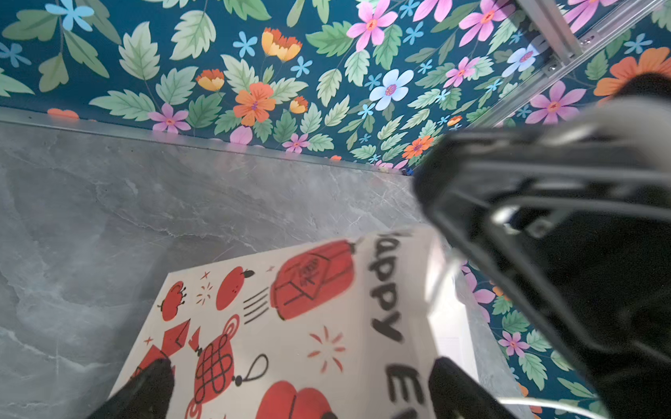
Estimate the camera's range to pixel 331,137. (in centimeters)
around 60.0 cm
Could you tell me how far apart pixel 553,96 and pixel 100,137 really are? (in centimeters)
around 88.8 cm
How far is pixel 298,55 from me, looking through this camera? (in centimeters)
around 41.1 cm
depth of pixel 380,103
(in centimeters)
around 57.6 cm
